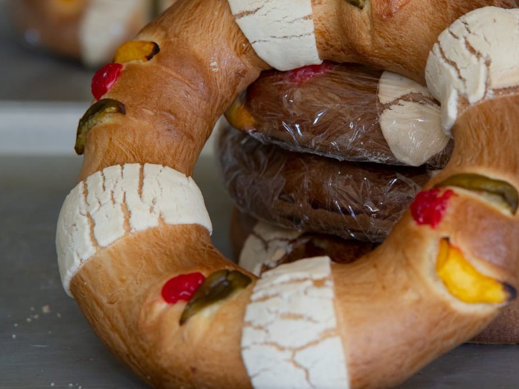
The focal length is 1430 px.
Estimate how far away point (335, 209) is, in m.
0.720
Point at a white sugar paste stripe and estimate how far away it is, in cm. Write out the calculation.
Location: (122, 210)
Edge pixels: (55, 237), (193, 181)
Apparent size = sqrt((193 - 55)^2 + (237 - 181)^2) = 149 px
Real size: about 6.9 cm
Distance from the camera = focal length * real size / apparent size = 1430 * 6.9 / 149 = 66.2 cm
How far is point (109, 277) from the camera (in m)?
0.646
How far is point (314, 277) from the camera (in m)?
0.618
